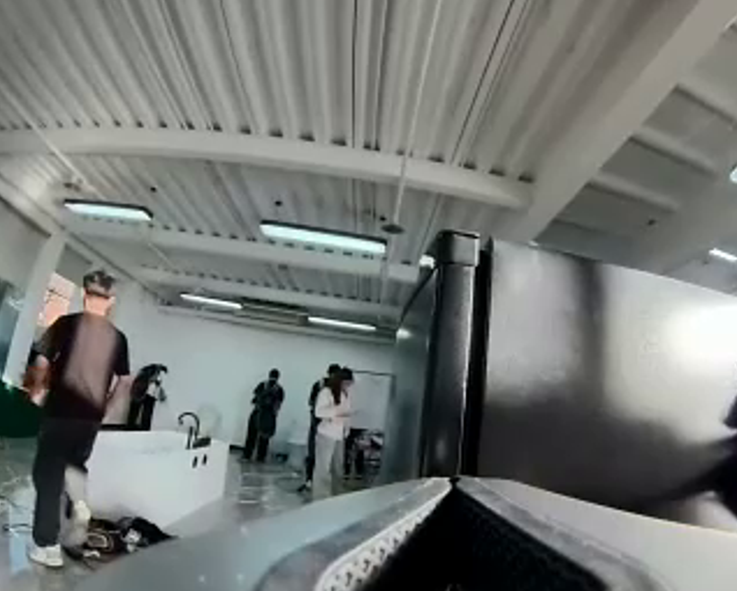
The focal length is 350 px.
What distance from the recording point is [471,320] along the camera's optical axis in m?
0.242

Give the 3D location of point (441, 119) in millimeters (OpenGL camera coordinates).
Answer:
(446, 1182, -2167)

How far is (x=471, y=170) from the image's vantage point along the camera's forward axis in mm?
2542

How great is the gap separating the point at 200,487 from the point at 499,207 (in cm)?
365.3

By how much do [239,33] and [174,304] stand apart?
4.198 m

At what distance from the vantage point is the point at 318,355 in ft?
16.057

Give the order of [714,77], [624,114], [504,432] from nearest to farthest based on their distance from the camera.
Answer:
[504,432] < [624,114] < [714,77]

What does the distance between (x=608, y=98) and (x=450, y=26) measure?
94.3cm

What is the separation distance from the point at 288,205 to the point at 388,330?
90.37 inches

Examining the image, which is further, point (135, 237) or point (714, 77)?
point (135, 237)

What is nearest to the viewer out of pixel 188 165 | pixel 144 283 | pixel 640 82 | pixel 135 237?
pixel 640 82

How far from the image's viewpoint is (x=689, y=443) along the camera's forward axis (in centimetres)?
20.3

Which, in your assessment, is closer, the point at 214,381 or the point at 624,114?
the point at 624,114

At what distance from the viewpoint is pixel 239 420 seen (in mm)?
4707

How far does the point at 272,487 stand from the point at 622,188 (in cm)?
533.4

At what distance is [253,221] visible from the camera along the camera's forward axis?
3.881 m

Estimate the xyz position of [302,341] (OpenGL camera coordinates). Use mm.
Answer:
(-929, -639, -4938)

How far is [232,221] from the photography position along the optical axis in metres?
3.944

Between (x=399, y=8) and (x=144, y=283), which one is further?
(x=144, y=283)

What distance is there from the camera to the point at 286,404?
4.757 metres

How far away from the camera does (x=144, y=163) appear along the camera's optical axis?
10.032 feet

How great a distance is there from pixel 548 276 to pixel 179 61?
2665 millimetres

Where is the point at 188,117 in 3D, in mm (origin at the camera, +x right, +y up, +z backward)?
(-1388, 1321, -2456)
